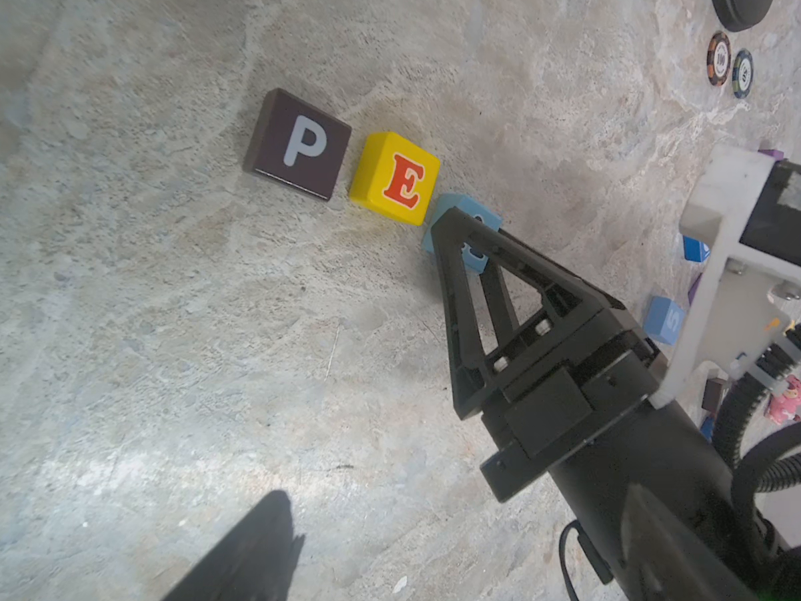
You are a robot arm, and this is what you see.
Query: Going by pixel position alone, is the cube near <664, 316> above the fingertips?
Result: Yep
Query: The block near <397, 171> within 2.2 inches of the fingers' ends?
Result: Nope
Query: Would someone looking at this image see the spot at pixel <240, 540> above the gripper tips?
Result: Nope
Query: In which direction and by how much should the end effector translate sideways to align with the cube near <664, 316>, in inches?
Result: Right 6.3 inches
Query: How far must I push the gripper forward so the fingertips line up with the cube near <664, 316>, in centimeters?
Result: 23.3 centimeters
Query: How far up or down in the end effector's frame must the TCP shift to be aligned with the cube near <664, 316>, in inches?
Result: Down 4.6 inches
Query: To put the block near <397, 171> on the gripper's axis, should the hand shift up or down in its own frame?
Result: Up
